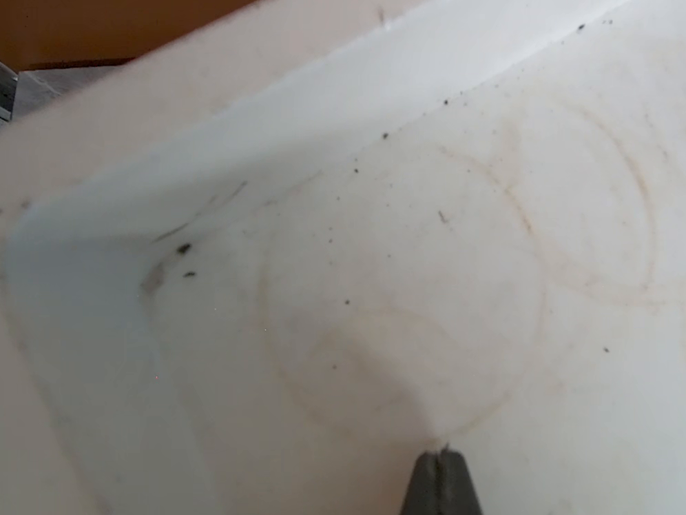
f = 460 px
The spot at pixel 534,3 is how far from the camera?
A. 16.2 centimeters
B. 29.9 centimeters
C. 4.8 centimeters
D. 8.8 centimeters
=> D
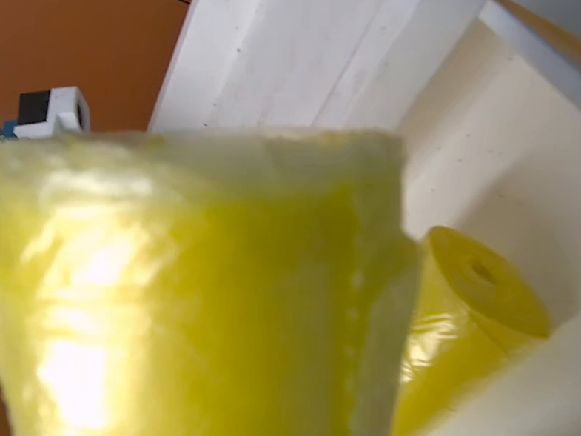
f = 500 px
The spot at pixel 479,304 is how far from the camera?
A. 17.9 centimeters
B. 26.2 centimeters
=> A
